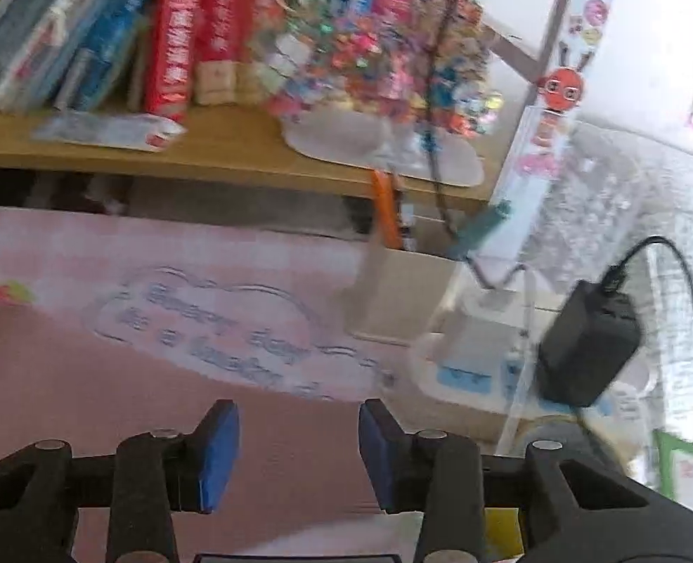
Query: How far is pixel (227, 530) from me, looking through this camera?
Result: It's roughly 0.219m from the lens.
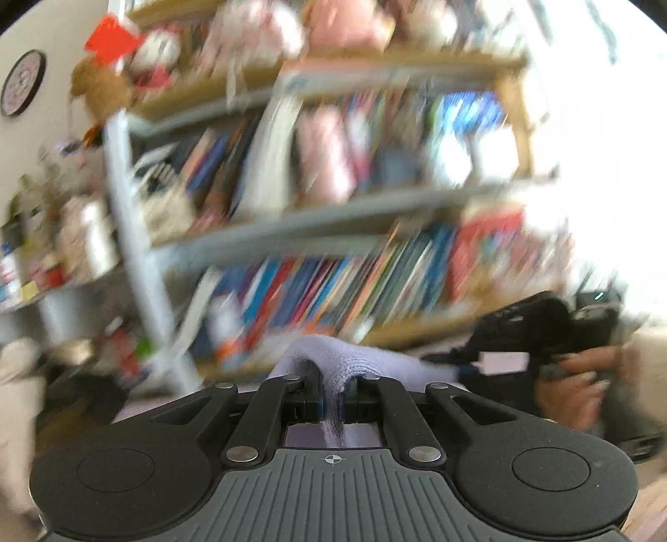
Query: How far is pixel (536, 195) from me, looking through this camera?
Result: It's roughly 0.671m from the lens.
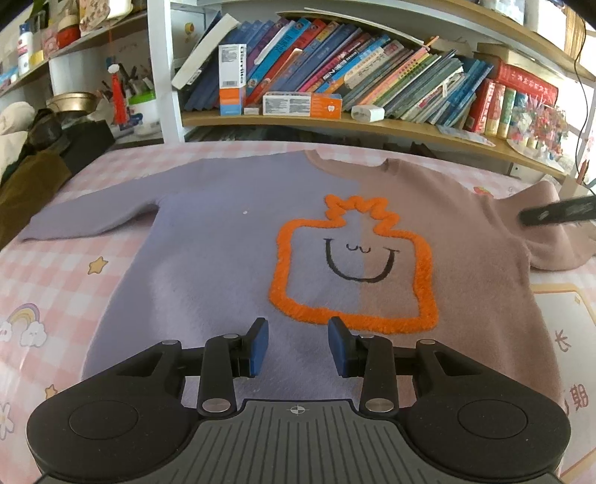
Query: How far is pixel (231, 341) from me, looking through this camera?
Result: It's roughly 0.096m from the lens.
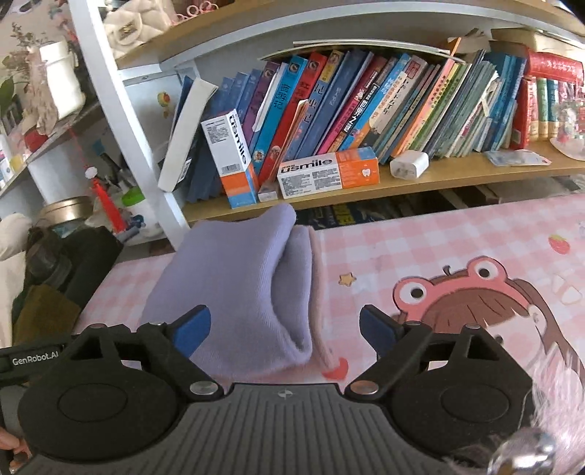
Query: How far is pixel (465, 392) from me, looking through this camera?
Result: It's roughly 0.046m from the lens.
